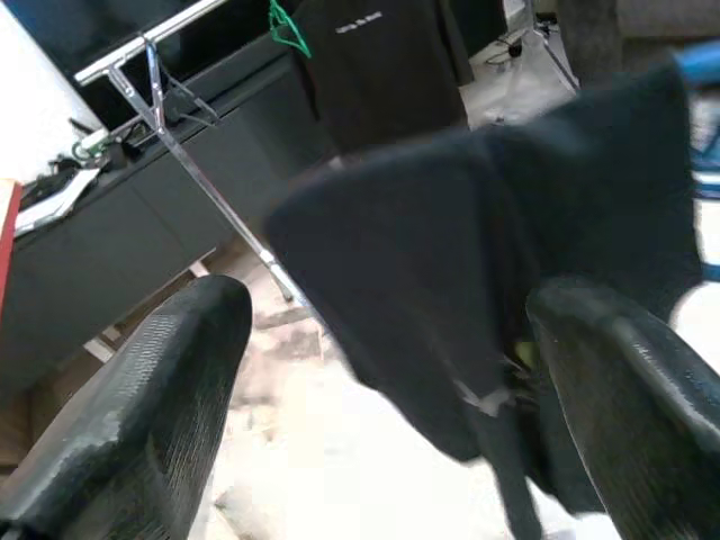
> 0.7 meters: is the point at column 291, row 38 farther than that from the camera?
yep
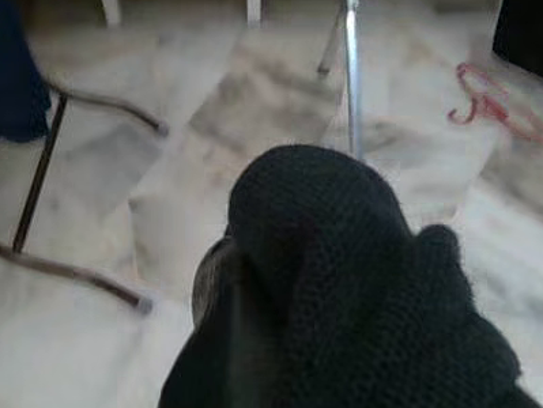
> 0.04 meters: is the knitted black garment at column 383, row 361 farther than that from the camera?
yep
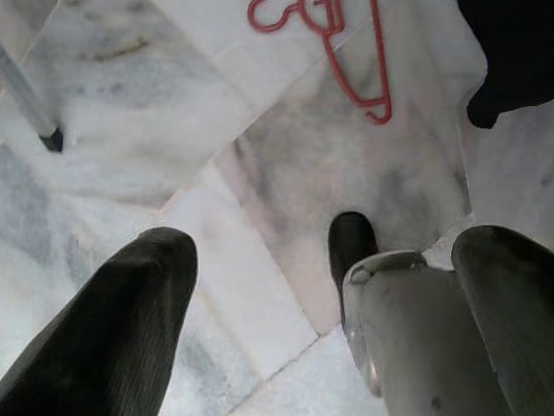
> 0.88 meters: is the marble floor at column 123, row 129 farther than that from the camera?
nope
